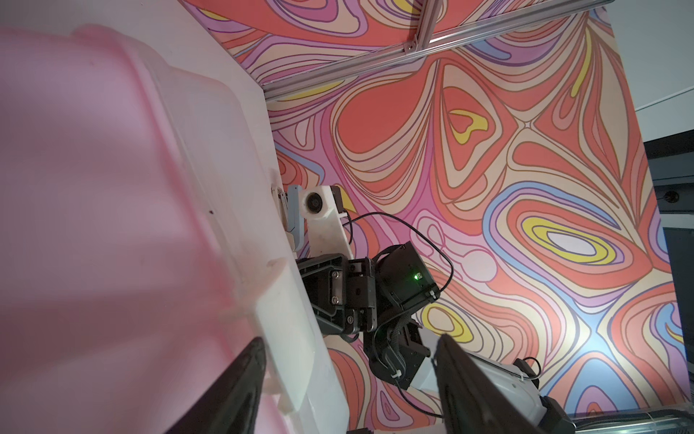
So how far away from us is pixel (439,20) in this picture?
approximately 24.1 inches

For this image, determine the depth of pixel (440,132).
approximately 26.8 inches

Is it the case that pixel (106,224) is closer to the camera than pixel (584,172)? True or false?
true

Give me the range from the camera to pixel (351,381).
approximately 28.1 inches

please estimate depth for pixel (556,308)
approximately 25.5 inches

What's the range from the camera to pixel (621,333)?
approximately 24.8 inches

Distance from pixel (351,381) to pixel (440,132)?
approximately 28.3 inches

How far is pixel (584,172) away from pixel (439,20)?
approximately 20.8 inches

